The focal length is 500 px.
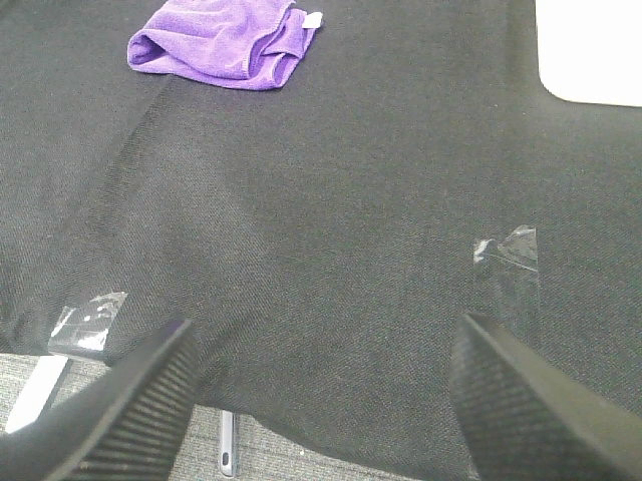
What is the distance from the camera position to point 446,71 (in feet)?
1.566

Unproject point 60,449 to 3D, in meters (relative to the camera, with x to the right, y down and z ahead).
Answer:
(-0.035, 0.030, 0.068)

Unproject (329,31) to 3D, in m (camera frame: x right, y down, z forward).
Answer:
(0.009, -0.200, 0.526)

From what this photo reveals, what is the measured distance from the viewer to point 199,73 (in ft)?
1.629

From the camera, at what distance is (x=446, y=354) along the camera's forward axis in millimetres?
326

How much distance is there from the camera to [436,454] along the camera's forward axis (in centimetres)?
29.5

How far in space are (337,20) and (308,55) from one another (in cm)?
6.3

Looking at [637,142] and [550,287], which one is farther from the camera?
[637,142]

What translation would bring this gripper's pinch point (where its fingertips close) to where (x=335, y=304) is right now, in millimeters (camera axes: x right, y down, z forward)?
(10, 25, 231)

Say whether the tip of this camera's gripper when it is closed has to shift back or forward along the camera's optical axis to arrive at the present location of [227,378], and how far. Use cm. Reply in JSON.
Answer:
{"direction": "forward", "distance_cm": 20.8}

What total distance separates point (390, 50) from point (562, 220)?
0.238m

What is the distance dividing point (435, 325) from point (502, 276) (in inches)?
2.41

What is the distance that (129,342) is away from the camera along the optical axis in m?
0.347

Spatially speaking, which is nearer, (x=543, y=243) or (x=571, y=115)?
(x=543, y=243)

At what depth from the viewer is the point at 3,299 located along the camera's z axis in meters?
0.374

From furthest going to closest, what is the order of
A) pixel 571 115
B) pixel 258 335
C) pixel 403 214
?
pixel 571 115
pixel 403 214
pixel 258 335

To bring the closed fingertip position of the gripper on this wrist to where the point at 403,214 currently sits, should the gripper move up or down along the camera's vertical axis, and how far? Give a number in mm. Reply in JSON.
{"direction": "up", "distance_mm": 38}

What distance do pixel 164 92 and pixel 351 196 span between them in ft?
0.737

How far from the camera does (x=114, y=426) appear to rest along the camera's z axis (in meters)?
0.076

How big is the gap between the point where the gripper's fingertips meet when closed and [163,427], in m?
0.039

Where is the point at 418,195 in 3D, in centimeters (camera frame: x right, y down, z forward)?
(7.7, -2.2, 39.8)

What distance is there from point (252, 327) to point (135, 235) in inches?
4.97

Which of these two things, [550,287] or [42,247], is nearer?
[550,287]

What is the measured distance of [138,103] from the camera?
48.5cm

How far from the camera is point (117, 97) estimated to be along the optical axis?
1.616 ft

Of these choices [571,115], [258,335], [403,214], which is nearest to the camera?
[258,335]
